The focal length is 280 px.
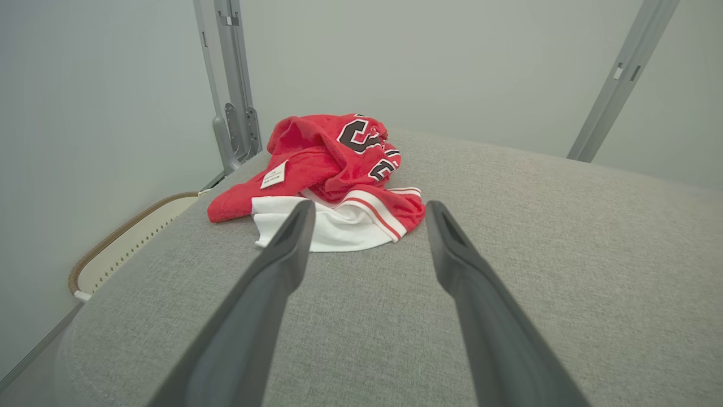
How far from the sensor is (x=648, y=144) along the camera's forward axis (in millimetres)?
686

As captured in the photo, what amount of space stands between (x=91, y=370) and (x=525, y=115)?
0.89m

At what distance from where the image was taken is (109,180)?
51.1cm

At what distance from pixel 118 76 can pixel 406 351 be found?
658 millimetres

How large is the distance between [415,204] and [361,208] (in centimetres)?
6.7

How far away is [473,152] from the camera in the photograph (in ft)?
1.43

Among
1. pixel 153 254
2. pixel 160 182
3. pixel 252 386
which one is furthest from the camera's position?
pixel 160 182

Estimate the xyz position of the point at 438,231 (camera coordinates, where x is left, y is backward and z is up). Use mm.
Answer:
(-24, -87, -11)

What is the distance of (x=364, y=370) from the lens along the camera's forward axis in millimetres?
181

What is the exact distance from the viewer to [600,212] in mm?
313

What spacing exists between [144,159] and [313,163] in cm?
52.6

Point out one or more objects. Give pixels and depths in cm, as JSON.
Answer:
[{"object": "garment", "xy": [333, 174], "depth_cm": 27.0}]

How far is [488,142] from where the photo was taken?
78.0 centimetres

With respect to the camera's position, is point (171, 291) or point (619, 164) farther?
point (619, 164)

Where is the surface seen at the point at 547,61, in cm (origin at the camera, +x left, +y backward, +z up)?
(-44.3, -64.6, 32.0)

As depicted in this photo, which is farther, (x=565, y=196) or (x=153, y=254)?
(x=565, y=196)

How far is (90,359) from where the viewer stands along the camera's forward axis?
0.18 metres

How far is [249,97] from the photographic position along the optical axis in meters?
0.88
